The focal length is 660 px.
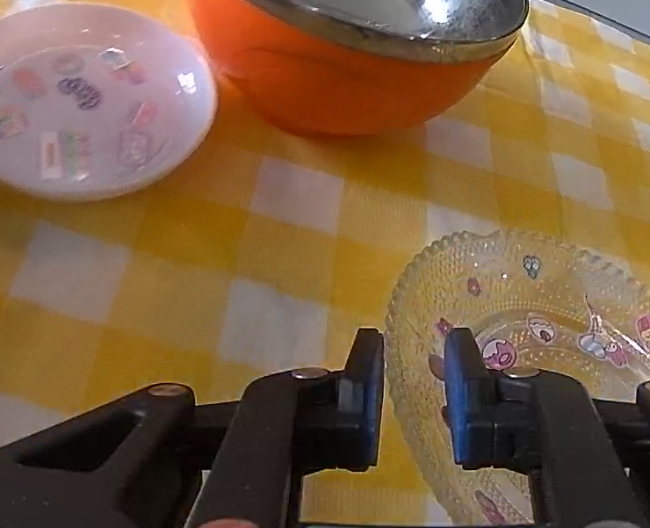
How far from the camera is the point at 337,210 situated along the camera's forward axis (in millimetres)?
222

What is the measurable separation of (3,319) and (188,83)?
10.5cm

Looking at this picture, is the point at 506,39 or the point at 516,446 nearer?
the point at 516,446

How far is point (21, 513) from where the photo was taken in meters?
0.066

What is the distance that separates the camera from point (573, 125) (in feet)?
0.979

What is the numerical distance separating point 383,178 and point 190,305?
0.091 m

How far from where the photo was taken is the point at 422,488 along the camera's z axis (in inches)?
6.66

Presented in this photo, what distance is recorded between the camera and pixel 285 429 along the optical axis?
0.291 ft

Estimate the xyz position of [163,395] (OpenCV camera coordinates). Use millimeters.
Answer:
(-25, 20, 98)

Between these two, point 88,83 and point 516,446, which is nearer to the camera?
point 516,446

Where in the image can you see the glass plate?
(559, 306)

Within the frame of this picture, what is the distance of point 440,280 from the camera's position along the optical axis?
183 mm

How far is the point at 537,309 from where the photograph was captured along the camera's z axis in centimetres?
18.9

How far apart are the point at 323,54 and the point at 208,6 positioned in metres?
0.042

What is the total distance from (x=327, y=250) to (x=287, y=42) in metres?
0.068

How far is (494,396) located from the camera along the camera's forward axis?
0.105 m

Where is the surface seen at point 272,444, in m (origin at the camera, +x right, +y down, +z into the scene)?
(-0.007, 0.024, 0.084)

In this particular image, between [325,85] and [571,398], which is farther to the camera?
[325,85]
